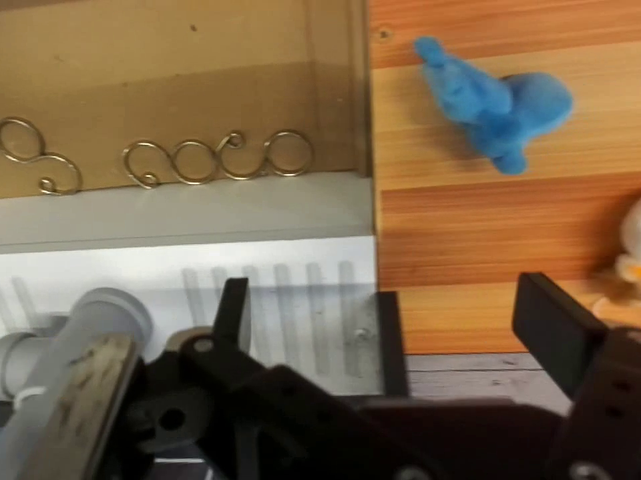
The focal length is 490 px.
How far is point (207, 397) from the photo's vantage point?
4.11 inches

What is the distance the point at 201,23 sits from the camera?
1.089 ft

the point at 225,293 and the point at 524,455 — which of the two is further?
the point at 225,293

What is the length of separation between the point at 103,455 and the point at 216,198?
0.279 meters

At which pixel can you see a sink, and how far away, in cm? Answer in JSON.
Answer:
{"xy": [179, 80], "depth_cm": 35.3}

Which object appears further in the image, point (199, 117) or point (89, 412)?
point (199, 117)

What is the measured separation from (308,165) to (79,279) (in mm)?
181

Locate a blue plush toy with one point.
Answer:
(493, 110)

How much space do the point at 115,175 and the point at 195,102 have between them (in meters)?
0.093

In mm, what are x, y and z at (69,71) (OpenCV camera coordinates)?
(-183, -124, 353)

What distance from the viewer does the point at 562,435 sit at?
0.254ft

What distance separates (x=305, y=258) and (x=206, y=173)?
0.477 feet

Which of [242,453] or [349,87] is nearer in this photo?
[242,453]

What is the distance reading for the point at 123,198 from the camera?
1.212 ft

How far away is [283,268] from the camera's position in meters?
0.293

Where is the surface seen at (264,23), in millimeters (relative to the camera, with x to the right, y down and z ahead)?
(-38, -146, 329)

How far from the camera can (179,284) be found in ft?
1.009

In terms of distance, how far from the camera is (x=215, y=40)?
1.106 ft

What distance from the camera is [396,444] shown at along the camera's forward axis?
75 millimetres
